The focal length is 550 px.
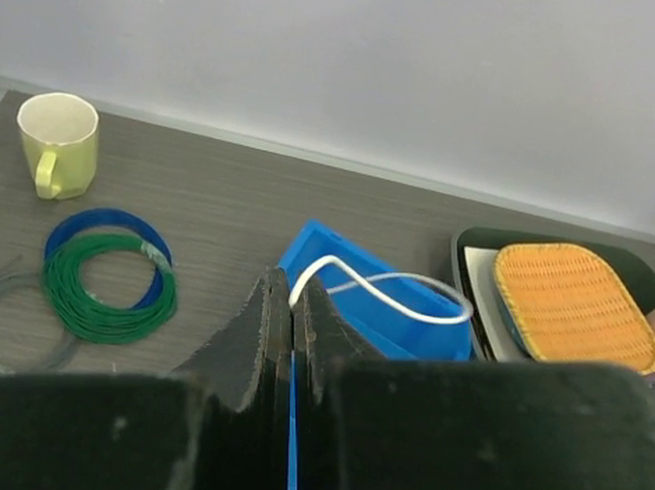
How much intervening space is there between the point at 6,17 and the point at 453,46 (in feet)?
1.915

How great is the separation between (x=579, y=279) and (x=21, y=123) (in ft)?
2.325

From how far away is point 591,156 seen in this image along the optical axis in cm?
85.6

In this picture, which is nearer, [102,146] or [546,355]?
[546,355]

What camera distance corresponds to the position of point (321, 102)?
0.779m

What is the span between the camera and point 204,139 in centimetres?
77.9

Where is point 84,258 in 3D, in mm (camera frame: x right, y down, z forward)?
(-274, 15, 605)

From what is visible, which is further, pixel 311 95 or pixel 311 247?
pixel 311 95

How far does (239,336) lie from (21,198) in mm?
646

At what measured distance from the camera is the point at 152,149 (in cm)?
74.0

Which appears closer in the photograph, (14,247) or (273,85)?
(14,247)

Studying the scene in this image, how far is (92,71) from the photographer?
0.741 meters

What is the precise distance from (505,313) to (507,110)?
293 millimetres

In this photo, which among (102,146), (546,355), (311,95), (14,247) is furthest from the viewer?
(311,95)

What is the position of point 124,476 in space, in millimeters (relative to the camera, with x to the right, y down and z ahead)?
(-11, 13, 30)

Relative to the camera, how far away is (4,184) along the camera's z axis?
639 mm

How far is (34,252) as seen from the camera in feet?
1.972

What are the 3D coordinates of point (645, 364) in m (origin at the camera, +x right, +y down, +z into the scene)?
(0.383, 0.143, 0.679)

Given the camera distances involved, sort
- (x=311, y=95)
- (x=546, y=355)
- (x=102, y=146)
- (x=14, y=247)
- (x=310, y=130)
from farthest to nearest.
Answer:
1. (x=310, y=130)
2. (x=311, y=95)
3. (x=102, y=146)
4. (x=546, y=355)
5. (x=14, y=247)

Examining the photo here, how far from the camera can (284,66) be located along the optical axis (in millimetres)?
732

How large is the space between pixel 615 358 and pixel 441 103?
0.399 m

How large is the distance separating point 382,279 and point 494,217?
344mm

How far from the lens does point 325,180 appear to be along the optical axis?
80.7 cm
